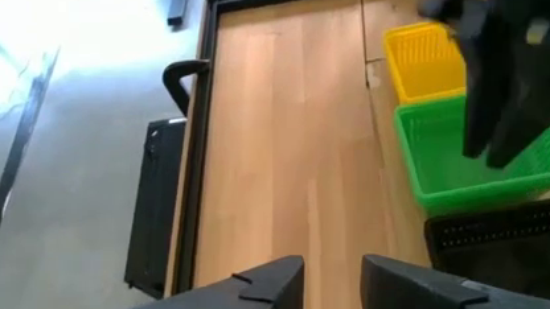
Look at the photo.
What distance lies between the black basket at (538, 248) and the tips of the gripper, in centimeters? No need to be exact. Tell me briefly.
It's 41 cm.
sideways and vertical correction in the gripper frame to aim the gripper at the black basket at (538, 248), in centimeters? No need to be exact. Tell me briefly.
Go 24 cm right and 14 cm down.
